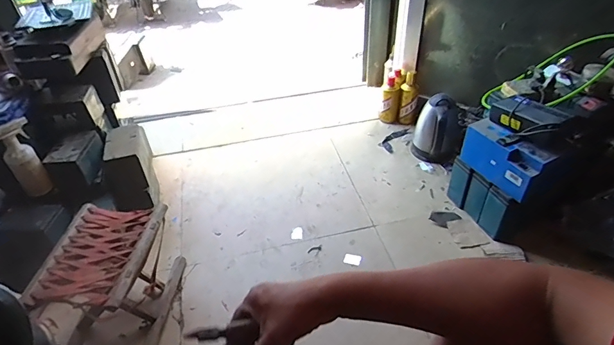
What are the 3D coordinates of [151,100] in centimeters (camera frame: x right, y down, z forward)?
(-81.9, -37.7, 209.7)

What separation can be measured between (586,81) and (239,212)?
3.495ft

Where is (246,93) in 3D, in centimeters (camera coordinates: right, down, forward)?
(-34.2, -44.7, 224.9)

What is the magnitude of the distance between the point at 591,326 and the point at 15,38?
4.608ft

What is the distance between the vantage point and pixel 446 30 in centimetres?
144.5

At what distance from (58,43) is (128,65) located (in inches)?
42.69

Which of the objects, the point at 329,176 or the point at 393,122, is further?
the point at 393,122

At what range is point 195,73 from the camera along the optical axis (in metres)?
2.306

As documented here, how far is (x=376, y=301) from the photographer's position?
0.444 metres

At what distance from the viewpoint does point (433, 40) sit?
58.67 inches

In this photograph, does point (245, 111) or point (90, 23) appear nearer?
point (90, 23)

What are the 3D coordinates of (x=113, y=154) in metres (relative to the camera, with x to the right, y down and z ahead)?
(-0.567, -0.054, 1.167)

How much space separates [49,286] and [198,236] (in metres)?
0.440

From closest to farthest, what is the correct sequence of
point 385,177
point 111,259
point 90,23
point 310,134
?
1. point 111,259
2. point 90,23
3. point 385,177
4. point 310,134

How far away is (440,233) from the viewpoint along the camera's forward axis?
1191mm

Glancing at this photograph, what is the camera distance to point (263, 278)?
1.121m

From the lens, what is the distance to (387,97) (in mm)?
1580

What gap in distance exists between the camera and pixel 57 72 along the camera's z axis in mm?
1190

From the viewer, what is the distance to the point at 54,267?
89.1cm

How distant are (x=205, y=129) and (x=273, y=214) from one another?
23.40 inches

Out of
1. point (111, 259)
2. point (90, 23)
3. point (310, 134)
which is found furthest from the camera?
point (310, 134)

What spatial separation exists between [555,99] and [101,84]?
1.334 m
